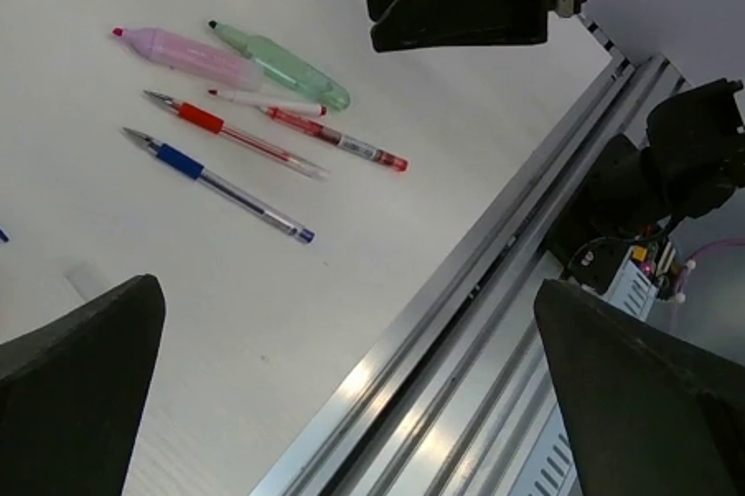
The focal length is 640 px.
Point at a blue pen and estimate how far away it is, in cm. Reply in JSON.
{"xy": [182, 162], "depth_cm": 40.2}
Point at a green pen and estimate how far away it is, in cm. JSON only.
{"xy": [281, 63], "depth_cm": 47.2}
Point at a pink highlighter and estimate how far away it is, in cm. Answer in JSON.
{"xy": [170, 50], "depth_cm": 42.8}
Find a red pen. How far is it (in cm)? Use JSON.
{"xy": [361, 149], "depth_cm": 47.9}
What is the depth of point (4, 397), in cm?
8.1
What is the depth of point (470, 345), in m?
0.461
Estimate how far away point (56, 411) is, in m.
0.096
